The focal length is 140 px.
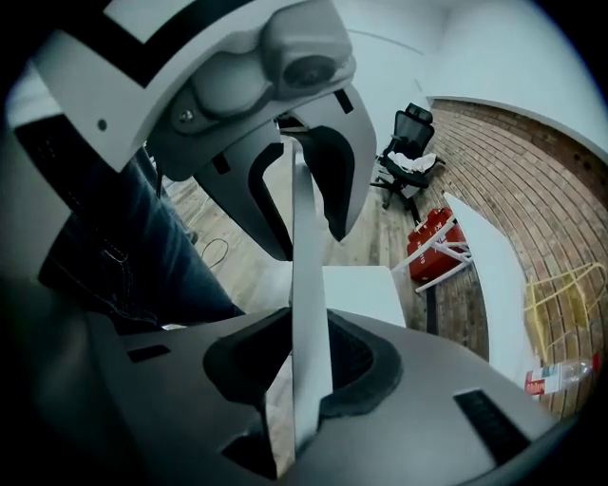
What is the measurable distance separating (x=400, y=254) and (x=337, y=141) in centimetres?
136.1

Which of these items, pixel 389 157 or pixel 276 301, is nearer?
pixel 276 301

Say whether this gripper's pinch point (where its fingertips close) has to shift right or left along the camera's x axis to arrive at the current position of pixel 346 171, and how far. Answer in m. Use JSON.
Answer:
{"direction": "right", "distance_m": 0.035}

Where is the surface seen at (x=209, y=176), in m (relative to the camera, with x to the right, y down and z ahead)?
(-0.051, -0.034, 0.065)

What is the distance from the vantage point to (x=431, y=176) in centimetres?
126.6

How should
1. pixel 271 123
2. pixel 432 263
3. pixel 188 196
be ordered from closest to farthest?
pixel 271 123 < pixel 432 263 < pixel 188 196

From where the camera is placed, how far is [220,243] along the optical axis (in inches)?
40.24

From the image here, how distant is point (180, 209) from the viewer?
1171 mm

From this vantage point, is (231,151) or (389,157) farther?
(389,157)

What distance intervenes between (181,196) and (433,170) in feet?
9.345

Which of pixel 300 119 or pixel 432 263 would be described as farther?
pixel 432 263

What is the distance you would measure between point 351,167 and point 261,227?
0.240 feet

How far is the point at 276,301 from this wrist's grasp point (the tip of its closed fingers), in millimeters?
826

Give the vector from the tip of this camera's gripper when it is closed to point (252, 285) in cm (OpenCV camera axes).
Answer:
(-33.8, 23.8, 77.6)

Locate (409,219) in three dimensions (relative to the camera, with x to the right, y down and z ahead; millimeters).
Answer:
(1219, -242, 1465)

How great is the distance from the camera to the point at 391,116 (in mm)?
1729

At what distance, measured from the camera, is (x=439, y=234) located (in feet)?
1.772

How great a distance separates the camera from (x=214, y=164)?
6.3cm

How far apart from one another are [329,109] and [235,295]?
0.993 metres

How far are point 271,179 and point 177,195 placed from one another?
1.116m

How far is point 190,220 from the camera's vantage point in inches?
43.69

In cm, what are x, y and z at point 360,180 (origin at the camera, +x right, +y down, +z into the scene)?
(4.0, -4.3, 9.6)

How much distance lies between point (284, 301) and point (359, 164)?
892 mm

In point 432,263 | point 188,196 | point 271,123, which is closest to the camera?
point 271,123

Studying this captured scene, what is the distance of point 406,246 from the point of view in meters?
1.217

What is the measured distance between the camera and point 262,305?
824 mm

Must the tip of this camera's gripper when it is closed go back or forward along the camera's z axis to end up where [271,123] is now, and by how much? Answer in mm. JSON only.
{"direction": "back", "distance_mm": 46}
